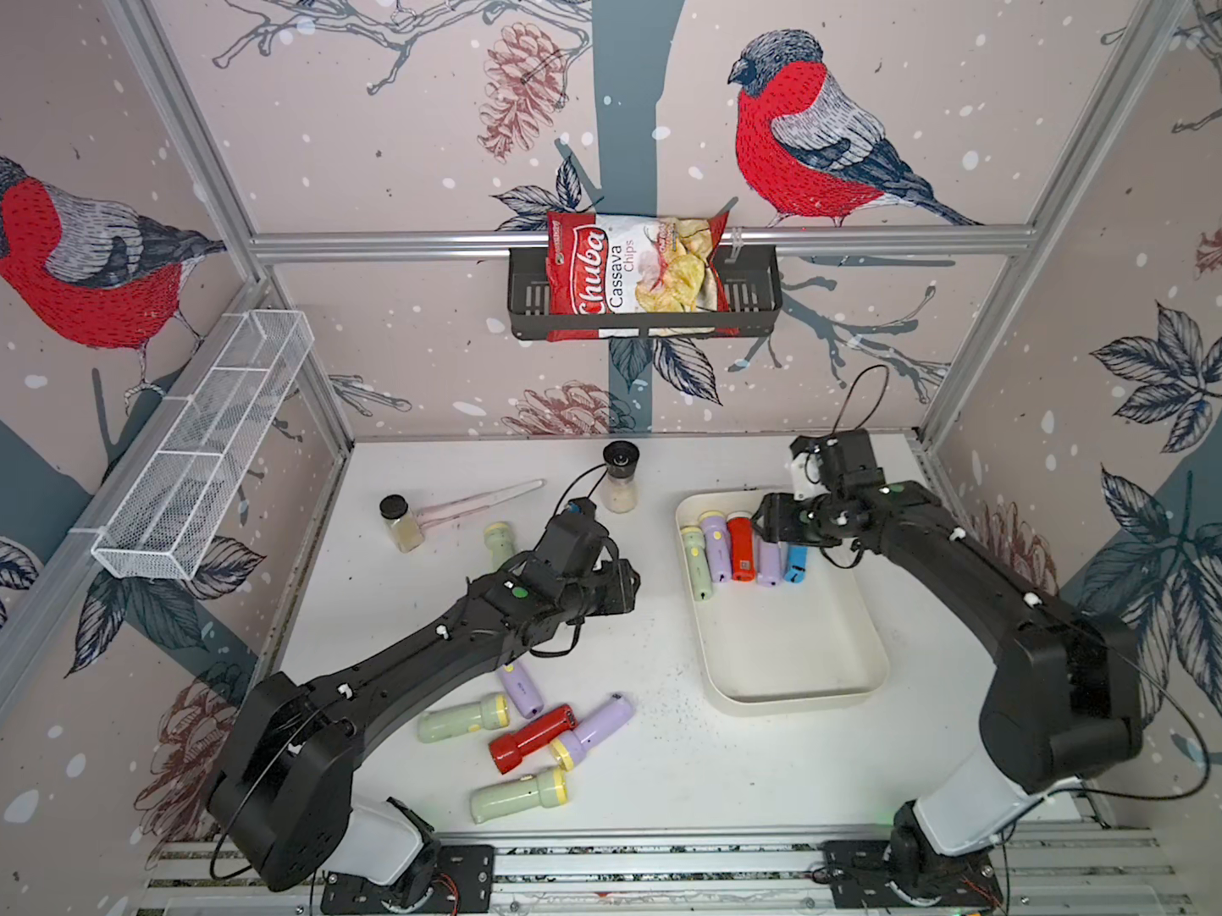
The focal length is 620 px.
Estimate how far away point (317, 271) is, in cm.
100.3
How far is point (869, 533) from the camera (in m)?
0.645
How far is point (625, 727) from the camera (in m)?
0.867
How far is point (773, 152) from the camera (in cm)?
88.6
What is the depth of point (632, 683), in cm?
91.5
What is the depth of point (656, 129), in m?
0.863
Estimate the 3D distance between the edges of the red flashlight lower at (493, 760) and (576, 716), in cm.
12.3
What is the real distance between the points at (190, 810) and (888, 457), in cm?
127.9
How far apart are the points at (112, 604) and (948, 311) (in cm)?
129.2
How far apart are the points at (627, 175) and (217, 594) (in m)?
0.859
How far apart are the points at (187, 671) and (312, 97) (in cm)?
79.1
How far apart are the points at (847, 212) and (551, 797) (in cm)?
94.4
